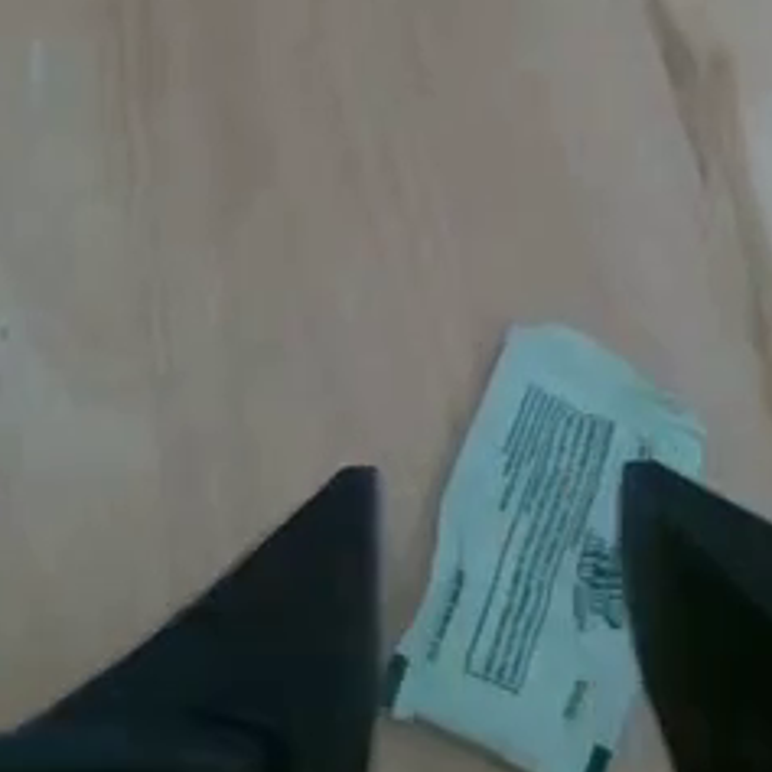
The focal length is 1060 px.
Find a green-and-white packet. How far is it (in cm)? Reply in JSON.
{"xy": [513, 672], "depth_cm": 13.9}
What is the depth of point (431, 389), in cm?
15.3
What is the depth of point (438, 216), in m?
0.164
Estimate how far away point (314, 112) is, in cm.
16.6
